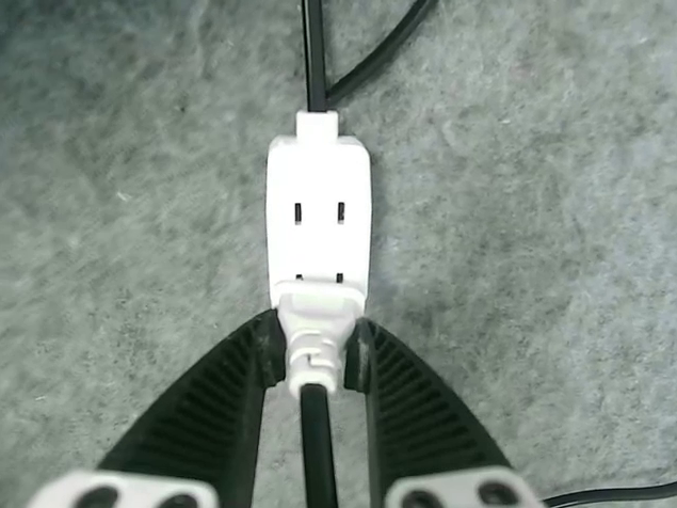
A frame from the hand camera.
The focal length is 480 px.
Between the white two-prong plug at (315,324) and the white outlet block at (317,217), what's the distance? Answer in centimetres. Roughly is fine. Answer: About 3 cm
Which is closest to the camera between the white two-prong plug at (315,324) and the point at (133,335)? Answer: The white two-prong plug at (315,324)
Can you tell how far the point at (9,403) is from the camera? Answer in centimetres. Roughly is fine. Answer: About 17 cm
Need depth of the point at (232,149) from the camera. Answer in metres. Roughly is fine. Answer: About 0.14 m
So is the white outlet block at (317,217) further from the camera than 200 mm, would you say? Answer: No
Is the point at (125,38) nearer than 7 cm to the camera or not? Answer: No
